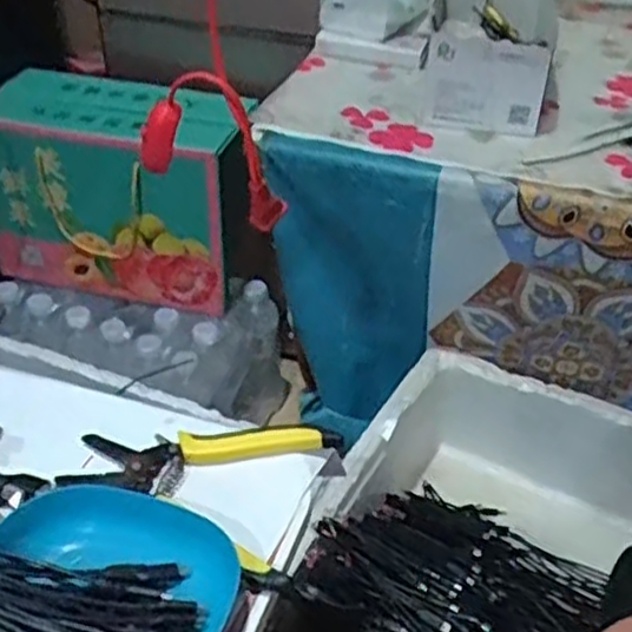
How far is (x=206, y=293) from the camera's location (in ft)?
3.455

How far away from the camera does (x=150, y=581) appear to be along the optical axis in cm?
44.0

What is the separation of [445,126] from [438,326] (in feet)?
0.717

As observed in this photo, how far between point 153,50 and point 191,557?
73.9 centimetres

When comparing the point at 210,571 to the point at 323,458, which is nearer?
the point at 210,571

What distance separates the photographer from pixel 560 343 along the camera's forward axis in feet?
2.843

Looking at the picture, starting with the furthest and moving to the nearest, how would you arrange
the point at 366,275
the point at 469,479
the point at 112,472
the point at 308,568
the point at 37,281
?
1. the point at 37,281
2. the point at 469,479
3. the point at 366,275
4. the point at 308,568
5. the point at 112,472

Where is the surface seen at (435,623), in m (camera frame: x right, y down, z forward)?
(0.097, 0.250, 0.666)

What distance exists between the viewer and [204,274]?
1035 millimetres

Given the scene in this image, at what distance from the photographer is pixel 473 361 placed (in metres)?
0.908

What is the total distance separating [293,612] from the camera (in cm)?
68.3

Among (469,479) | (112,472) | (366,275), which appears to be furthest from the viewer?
(469,479)

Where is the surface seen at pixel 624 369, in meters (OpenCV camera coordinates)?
(0.326, 0.057, 0.861)

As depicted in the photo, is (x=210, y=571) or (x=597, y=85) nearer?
(x=210, y=571)

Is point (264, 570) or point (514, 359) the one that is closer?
point (264, 570)

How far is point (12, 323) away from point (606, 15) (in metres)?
0.872

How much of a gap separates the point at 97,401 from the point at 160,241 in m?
0.486

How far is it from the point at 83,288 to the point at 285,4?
1.459 feet

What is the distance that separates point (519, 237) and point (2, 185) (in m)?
0.628

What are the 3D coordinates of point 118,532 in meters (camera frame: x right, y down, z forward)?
(-0.108, 0.118, 0.456)

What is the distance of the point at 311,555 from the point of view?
0.719 m

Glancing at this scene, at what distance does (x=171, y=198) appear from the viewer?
970 millimetres

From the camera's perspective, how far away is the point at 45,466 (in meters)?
0.515
